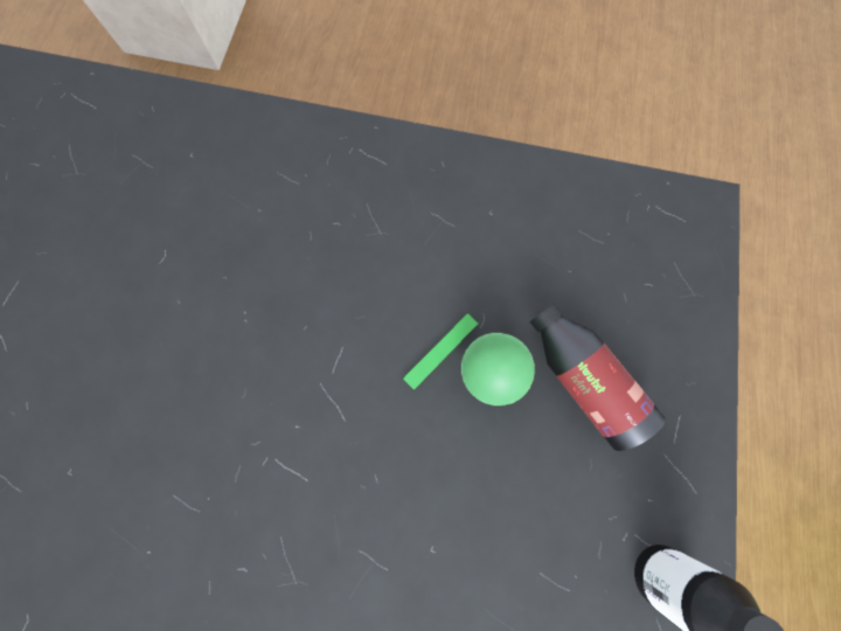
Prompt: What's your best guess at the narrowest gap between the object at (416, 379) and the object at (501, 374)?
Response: 18 mm

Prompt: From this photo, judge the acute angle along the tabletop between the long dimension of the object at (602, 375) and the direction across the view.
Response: 54°

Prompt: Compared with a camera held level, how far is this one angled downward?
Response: 76°

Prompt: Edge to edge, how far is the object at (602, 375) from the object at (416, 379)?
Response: 51 mm

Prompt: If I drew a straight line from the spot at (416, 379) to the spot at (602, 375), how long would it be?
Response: 171 mm

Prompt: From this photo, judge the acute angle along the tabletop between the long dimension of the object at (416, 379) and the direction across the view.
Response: 45°

